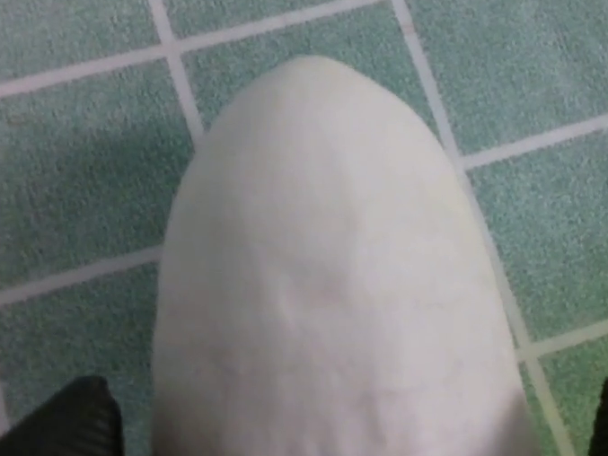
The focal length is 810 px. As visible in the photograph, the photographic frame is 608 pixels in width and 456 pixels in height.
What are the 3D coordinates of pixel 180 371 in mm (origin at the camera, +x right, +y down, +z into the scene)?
(-16, 19, 106)

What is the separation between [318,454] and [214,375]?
0.054 ft

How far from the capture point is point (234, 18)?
164 mm

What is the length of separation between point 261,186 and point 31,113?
0.070 metres

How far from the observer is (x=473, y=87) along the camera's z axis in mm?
163

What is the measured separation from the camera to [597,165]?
6.32 inches

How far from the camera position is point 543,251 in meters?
0.156

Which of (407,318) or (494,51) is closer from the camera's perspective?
(407,318)

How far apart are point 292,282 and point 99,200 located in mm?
65

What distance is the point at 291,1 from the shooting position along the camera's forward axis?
0.165m

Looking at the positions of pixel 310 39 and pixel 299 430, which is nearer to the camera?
pixel 299 430

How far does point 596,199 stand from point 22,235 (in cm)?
11.0

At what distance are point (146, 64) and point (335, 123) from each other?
0.063 meters

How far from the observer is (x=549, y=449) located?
148 mm

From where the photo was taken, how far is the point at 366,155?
0.110 m

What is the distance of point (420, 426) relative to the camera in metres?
0.098

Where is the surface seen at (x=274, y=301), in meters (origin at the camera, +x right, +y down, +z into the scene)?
(-0.004, 0.009, 0.101)

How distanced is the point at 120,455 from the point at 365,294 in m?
0.045

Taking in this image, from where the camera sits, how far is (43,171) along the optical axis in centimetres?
15.4

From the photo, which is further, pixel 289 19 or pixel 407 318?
pixel 289 19

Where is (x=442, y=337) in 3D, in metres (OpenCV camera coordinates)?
(0.018, 0.014, 0.103)
